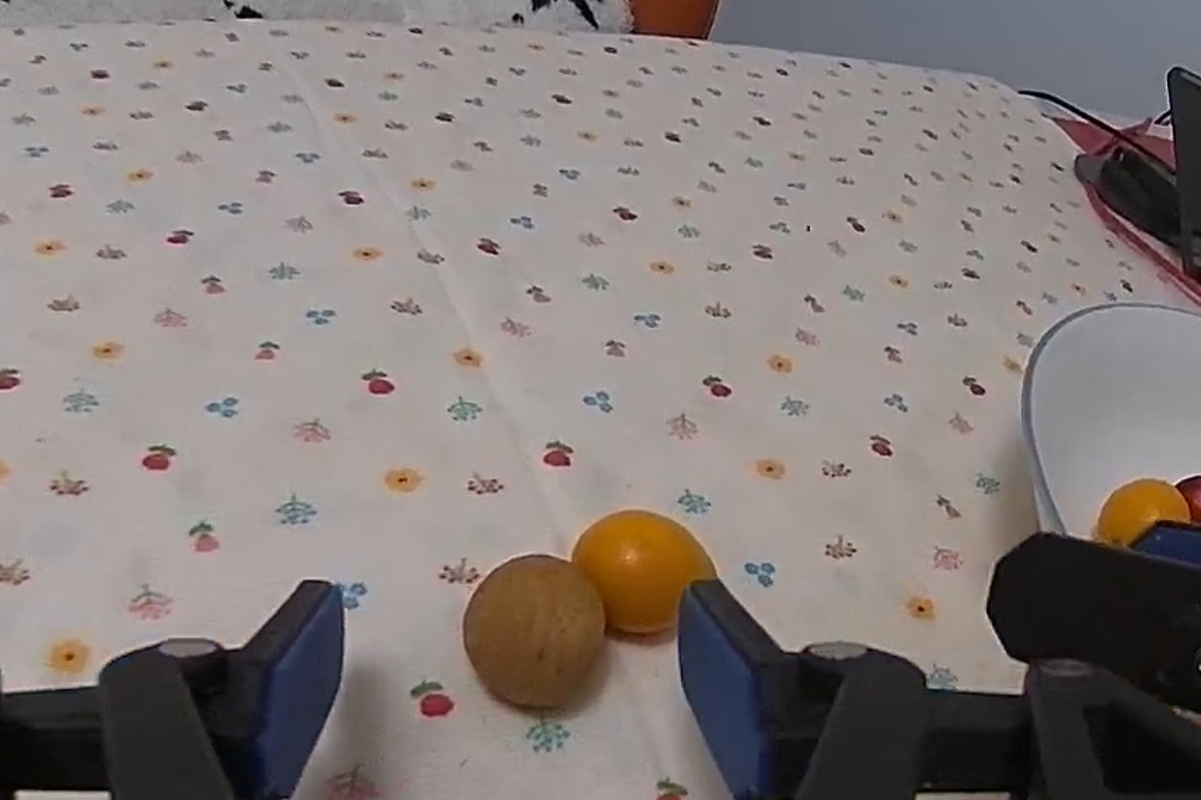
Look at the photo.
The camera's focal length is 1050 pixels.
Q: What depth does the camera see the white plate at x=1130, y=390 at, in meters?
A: 0.264 m
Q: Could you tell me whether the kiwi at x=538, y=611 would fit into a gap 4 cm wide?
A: yes
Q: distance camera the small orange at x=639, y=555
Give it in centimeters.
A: 19.3 cm
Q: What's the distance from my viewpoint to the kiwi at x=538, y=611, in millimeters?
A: 176 mm
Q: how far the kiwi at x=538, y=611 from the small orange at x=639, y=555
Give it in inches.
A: 1.0 in
